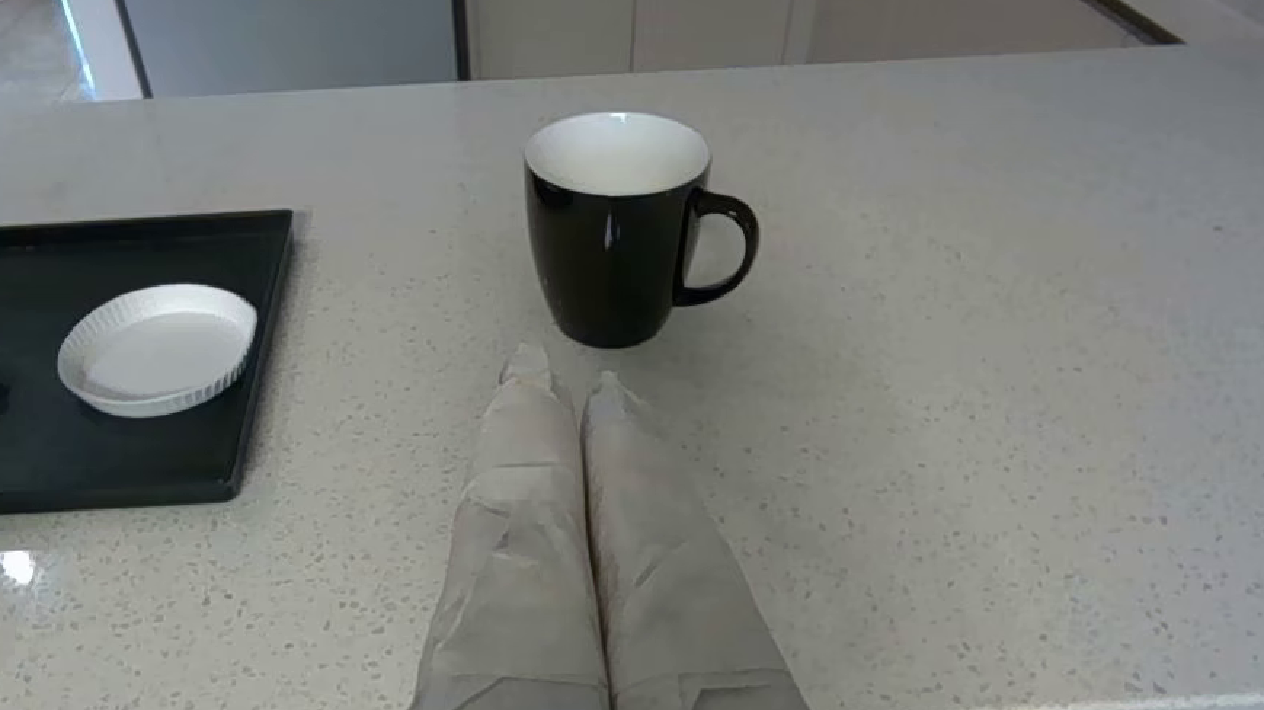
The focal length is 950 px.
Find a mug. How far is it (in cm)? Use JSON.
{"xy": [623, 227], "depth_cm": 42.5}
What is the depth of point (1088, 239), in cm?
55.0
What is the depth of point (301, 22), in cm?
160.7
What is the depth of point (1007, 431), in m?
0.439
